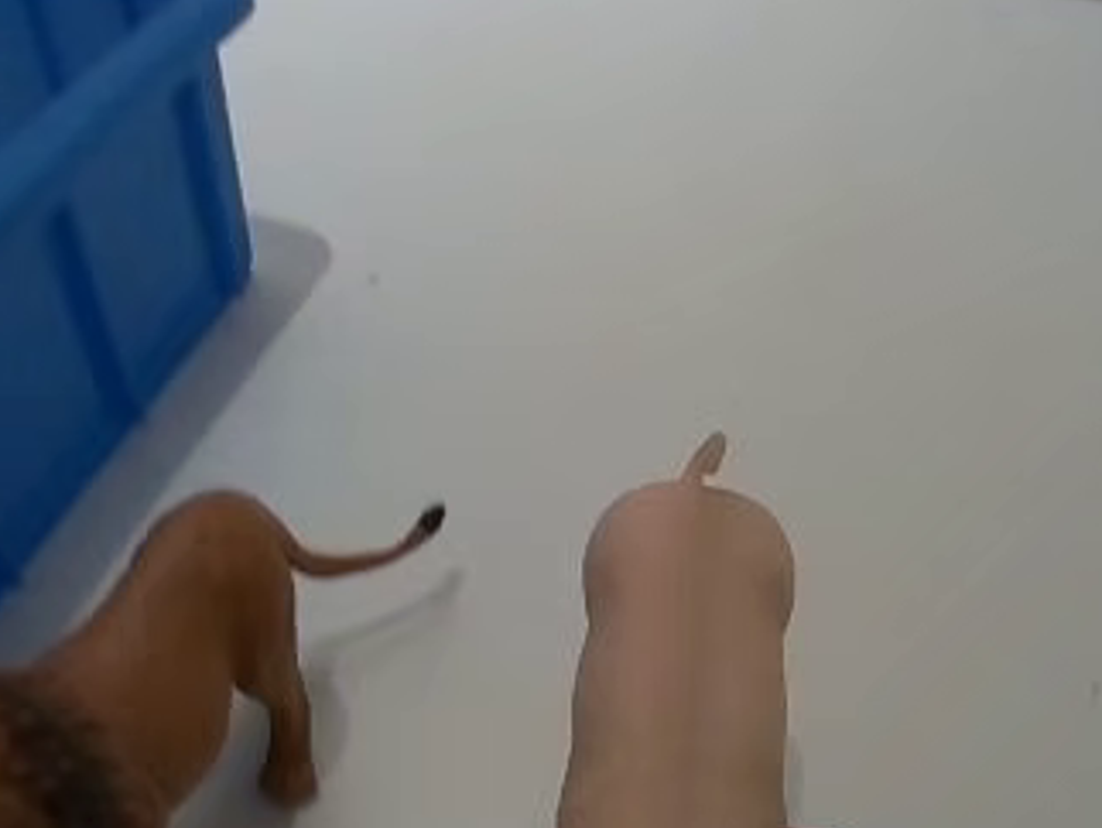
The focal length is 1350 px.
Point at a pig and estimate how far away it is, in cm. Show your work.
Pixel: (675, 774)
Edge pixels: (564, 799), (783, 801)
Size in the image = sqrt((783 - 564)^2 + (801 - 799)^2) = 219 px
Real size: about 2.7 cm
Depth = focal length * real size / size in the image = 1350 * 2.7 / 219 = 16.6 cm
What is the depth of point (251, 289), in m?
0.315
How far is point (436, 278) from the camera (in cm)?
32.1
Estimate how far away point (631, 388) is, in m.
0.297
